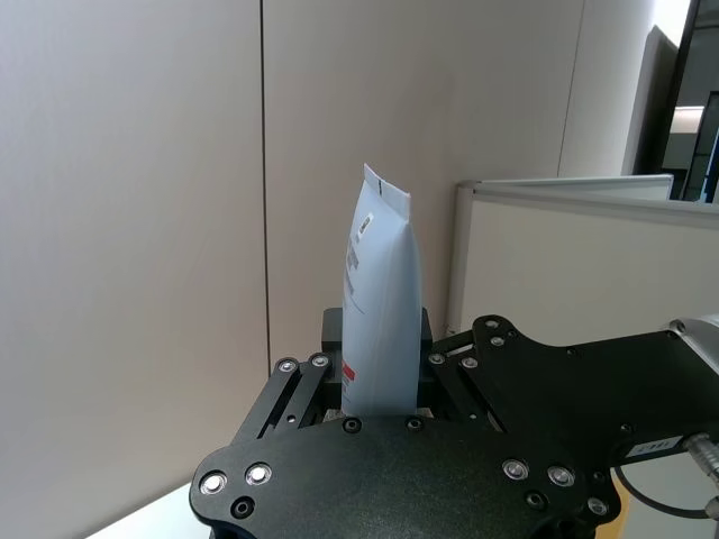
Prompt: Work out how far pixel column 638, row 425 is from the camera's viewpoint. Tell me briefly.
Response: The depth is 141 mm.

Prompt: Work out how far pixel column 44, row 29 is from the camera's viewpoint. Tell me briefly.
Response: The depth is 347 mm.

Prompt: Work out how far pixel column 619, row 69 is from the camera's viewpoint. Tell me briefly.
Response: The depth is 1350 mm.

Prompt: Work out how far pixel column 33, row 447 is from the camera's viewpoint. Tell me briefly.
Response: The depth is 405 mm.

